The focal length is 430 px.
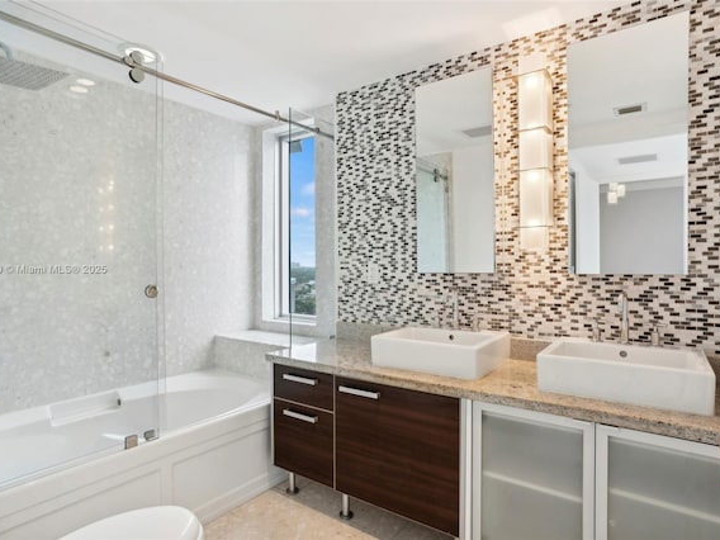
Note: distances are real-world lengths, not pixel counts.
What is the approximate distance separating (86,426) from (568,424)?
215 centimetres

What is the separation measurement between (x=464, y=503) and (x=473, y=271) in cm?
116

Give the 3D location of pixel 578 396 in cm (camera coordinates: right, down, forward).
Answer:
(80, 46, 161)

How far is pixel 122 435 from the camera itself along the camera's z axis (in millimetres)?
2026

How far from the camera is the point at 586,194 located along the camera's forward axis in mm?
2089

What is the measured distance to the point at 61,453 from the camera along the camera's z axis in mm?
1894

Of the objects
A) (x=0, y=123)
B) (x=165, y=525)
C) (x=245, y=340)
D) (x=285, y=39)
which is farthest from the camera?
(x=245, y=340)

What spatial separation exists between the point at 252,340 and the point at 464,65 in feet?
8.08

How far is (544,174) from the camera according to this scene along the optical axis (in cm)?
214

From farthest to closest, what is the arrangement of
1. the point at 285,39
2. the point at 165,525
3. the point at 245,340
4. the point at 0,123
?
1. the point at 245,340
2. the point at 285,39
3. the point at 0,123
4. the point at 165,525

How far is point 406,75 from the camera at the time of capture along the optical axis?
268 cm

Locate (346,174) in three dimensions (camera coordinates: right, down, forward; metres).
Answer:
(-0.09, -0.65, 2.95)

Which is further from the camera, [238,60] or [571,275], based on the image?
[238,60]

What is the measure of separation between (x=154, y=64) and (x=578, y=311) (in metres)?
2.56

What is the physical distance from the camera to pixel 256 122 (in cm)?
389

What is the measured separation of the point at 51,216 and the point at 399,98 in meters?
2.03

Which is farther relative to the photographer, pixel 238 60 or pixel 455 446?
pixel 238 60

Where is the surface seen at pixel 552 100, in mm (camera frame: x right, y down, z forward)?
(953, -840, 2176)

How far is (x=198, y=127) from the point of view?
3.51 meters

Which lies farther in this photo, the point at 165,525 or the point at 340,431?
the point at 340,431

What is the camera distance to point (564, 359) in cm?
164

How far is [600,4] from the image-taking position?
2.00m

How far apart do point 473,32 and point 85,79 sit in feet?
6.48
